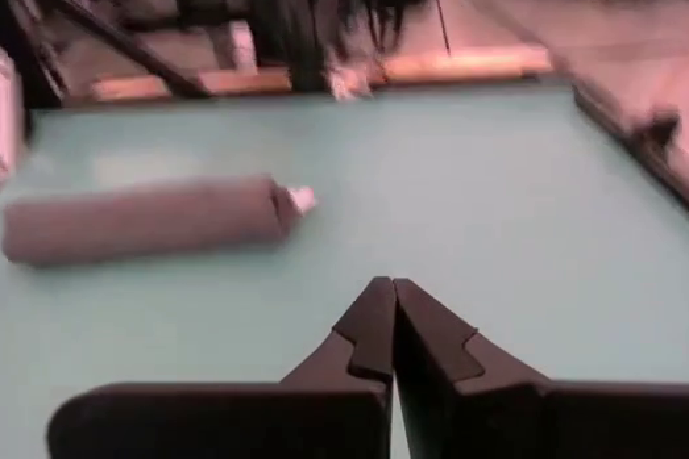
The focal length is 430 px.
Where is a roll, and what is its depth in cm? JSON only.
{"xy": [140, 218], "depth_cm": 42.7}
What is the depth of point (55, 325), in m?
0.373
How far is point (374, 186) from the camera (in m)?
0.533
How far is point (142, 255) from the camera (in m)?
0.439
